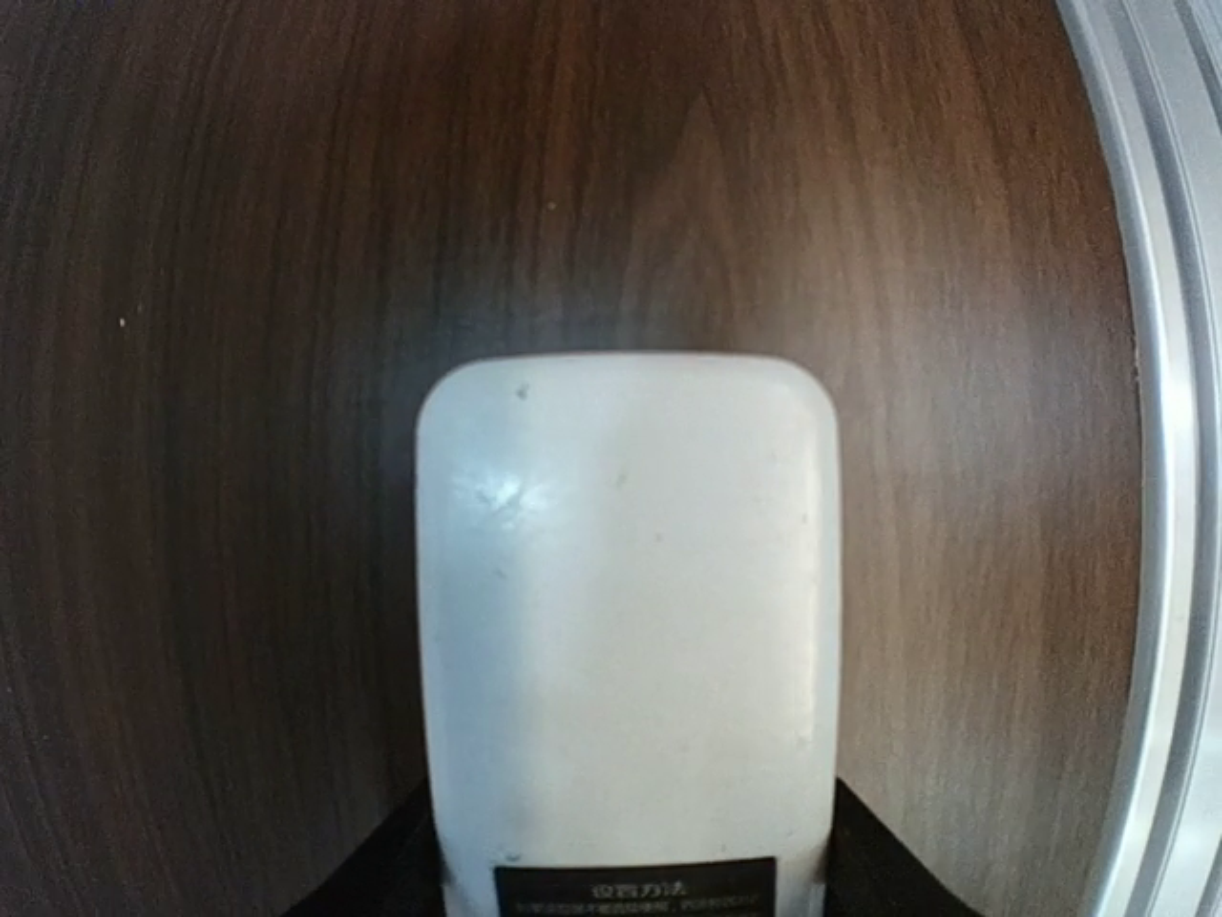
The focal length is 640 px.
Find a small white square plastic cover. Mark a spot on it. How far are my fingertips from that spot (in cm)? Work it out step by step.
Where the fingertips would meet: pixel (635, 810), depth ≈ 9.3 cm
Small white square plastic cover: pixel (631, 511), depth ≈ 7.1 cm
Ahead = object depth − fingertip depth = 7.1 − 9.3 = -2.2 cm
Right of the fingertips ≈ -0.1 cm
Down from the fingertips ≈ -4.9 cm
Distance = √(ahead² + right² + down²) = √((-2.2)² + (-0.1)² + (-4.9)²) = 5.4 cm
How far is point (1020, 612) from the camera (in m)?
0.094
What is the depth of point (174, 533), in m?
0.096
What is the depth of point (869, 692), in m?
0.094
